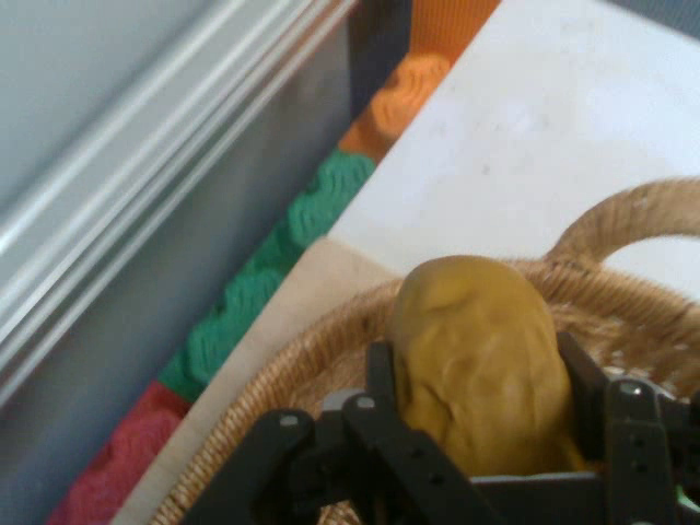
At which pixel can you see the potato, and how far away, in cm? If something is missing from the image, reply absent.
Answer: x=481, y=362, 15.4 cm
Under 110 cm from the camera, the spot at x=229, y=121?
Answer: yep
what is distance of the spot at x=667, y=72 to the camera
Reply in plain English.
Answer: The spot at x=667, y=72 appears at a camera distance of 44.3 cm.
